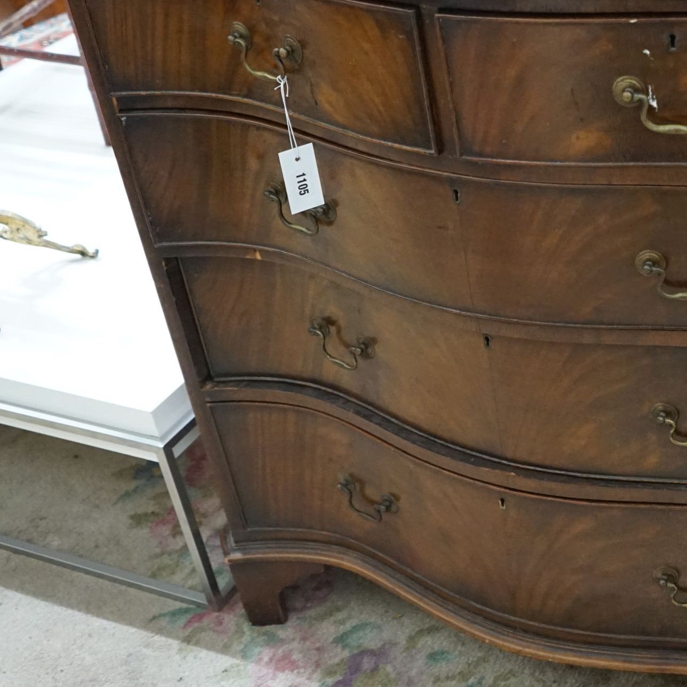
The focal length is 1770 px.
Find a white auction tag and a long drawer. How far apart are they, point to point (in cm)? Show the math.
White auction tag: at (298, 166), depth ≈ 165.2 cm
Long drawer: at (535, 243), depth ≈ 159.2 cm
Difference across the image ≈ 23.4 cm
Depth difference = 165.2 - 159.2 = 6.0 cm
Total distance = √(difference across the image² + depth difference²) = √(23.4² + 6.0²) = 24.2 cm
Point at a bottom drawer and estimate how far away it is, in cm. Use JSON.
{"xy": [554, 547], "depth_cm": 180.8}
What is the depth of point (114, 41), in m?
1.676
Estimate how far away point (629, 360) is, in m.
1.654
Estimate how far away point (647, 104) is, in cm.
146.4
